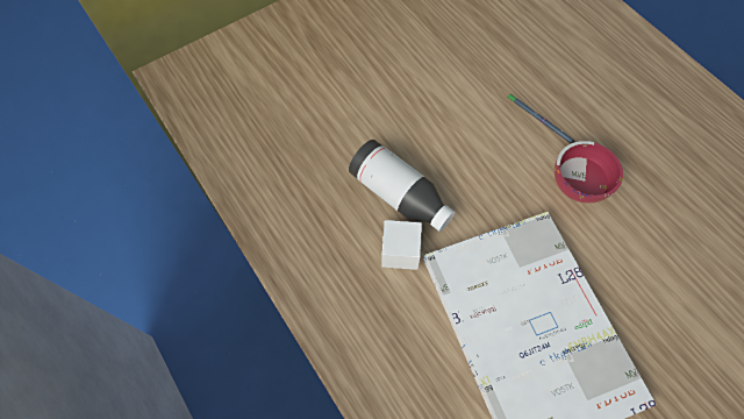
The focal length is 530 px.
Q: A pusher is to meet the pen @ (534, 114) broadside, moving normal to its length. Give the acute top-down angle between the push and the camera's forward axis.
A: 45°.
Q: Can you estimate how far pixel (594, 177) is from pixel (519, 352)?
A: 0.257m.
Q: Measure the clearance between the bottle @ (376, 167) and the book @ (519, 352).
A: 0.021m.
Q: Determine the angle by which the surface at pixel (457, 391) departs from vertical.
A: 90°.
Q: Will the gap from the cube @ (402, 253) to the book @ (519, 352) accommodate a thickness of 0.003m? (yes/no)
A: Yes.
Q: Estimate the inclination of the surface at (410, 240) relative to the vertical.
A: 90°.
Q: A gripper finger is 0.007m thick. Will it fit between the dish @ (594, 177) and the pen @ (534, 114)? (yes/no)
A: Yes.
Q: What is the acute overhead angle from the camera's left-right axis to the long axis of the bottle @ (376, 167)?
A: 42°.
